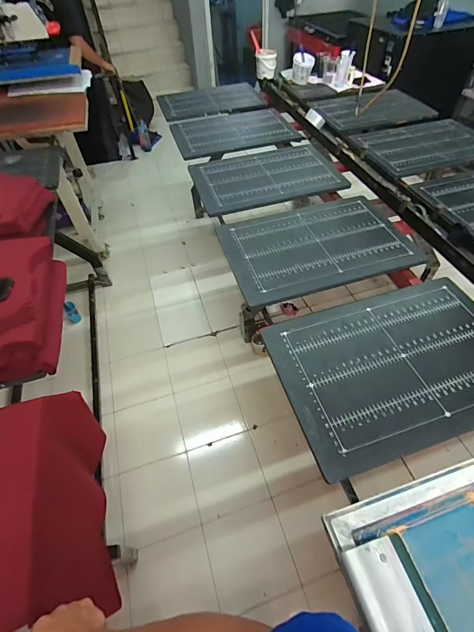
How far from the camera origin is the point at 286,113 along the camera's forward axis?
1.861m

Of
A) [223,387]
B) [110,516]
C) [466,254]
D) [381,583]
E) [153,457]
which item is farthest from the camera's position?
[223,387]

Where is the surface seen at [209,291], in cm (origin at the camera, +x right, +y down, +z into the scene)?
(-18.9, -17.1, 223.2)

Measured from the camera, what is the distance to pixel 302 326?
0.877 meters

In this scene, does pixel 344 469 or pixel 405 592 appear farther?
pixel 344 469

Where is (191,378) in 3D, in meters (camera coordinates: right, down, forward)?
(-0.257, 0.356, 1.818)

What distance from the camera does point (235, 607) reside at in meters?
1.209

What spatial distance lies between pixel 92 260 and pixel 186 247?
719mm

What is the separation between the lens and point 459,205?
48.98 inches

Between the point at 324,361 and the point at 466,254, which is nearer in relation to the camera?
the point at 324,361

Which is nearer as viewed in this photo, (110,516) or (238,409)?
(110,516)

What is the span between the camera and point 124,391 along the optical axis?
1745 millimetres

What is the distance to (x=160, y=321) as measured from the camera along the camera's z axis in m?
2.098

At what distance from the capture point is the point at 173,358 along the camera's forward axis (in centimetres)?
191.3

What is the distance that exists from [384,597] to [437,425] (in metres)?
0.362

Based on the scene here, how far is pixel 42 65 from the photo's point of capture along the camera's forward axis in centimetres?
205.4

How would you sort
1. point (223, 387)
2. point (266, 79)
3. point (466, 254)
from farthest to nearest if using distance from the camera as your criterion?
point (266, 79) > point (223, 387) > point (466, 254)

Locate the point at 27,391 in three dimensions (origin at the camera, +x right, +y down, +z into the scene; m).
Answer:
(-1.150, 0.419, 1.788)

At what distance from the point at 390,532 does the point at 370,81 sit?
2.684 m

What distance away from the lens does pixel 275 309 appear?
7.052 ft

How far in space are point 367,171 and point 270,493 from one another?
58.19 inches

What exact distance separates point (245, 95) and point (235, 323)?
151.3 cm

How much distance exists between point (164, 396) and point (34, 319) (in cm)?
102.8
